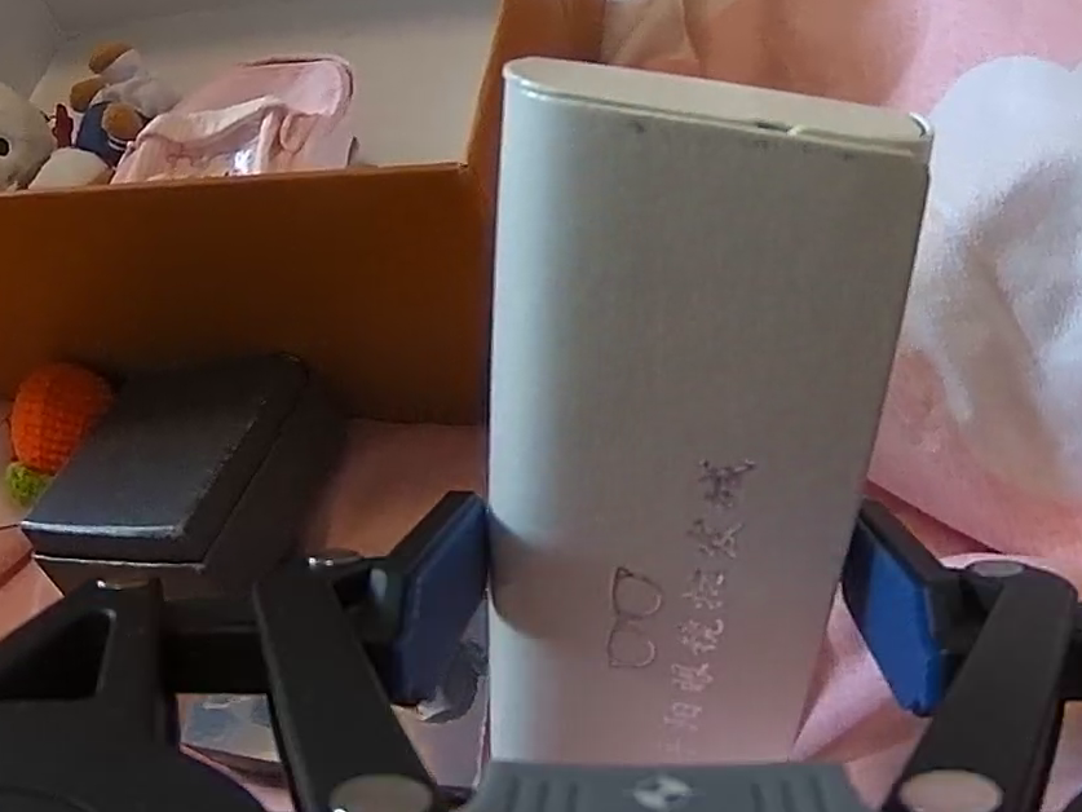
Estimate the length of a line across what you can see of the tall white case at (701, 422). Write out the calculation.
Physical span ≈ 4.6 cm
Edge pixels: (489, 407), (874, 435)
Apparent span = sqrt((874 - 489)^2 + (435 - 407)^2) = 386 px
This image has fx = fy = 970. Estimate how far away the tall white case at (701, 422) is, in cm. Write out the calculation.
Distance from the camera = focal length * physical span / apparent span = 970 * 4.6 / 386 = 11.6 cm
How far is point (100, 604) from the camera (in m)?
0.08
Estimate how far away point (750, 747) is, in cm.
12.9
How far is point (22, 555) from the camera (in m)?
0.27
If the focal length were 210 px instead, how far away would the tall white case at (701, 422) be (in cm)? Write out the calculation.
Distance from the camera = focal length * physical span / apparent span = 210 * 4.6 / 386 = 2.5 cm
